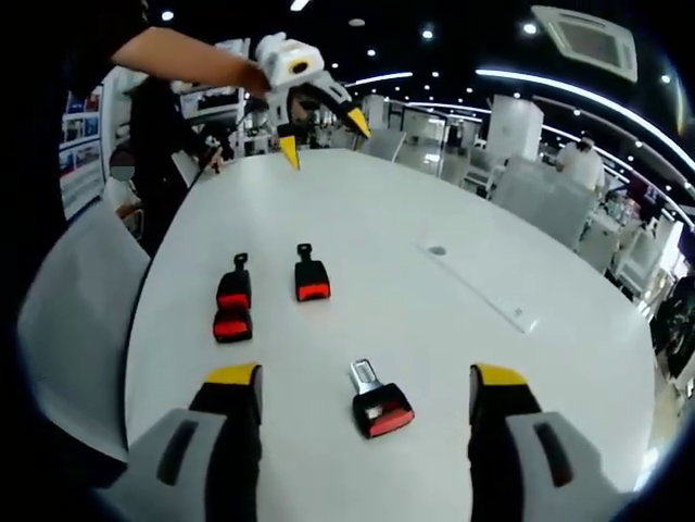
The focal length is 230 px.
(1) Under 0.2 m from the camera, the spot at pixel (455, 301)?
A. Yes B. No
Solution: B
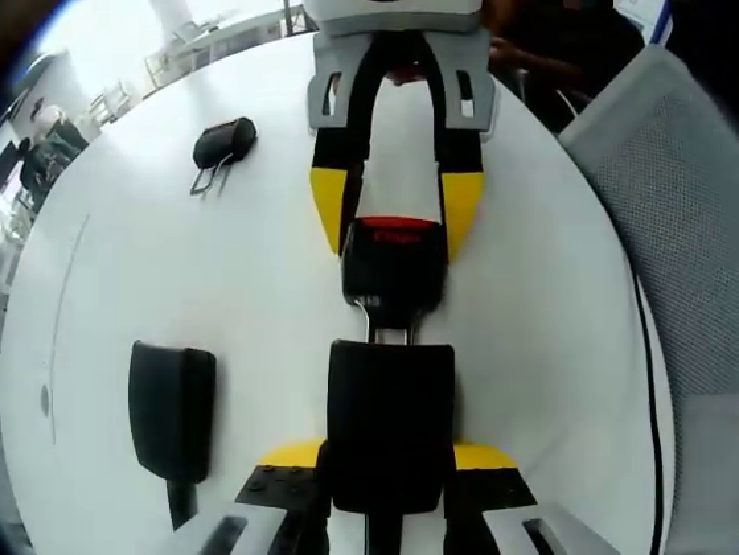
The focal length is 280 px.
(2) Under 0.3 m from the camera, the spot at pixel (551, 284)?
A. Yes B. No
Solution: A
